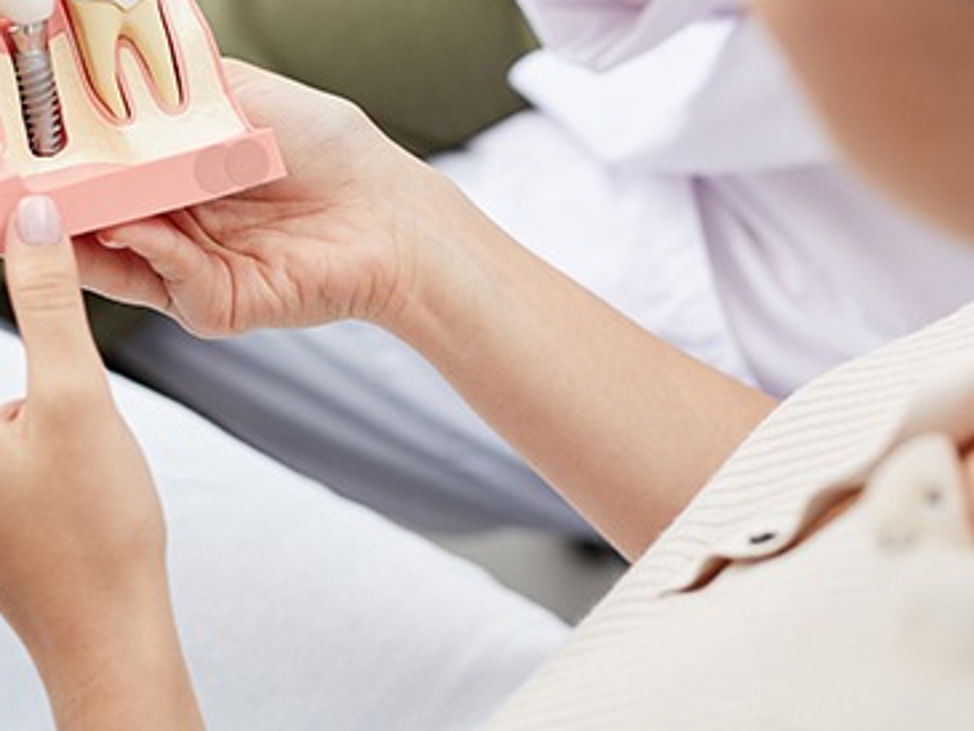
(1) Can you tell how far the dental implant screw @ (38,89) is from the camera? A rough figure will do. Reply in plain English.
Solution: The camera is separated from the dental implant screw @ (38,89) by 34 in.
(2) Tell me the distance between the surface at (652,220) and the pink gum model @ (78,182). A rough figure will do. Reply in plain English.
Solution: A straight line from the surface at (652,220) to the pink gum model @ (78,182) would be 13 in long.
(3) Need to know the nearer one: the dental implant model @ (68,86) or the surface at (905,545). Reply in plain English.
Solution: Of the dental implant model @ (68,86) and the surface at (905,545), the shallower in depth is the surface at (905,545).
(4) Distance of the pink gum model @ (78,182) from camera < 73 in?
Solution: yep
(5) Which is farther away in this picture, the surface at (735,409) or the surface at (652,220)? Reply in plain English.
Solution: Comparing how far the surface at (735,409) and the surface at (652,220) are from the camera, the farther is the surface at (652,220).
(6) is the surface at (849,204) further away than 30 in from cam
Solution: yep
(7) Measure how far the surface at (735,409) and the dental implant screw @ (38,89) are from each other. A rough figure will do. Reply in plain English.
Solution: The actual distance between the surface at (735,409) and the dental implant screw @ (38,89) is close to 9 in.
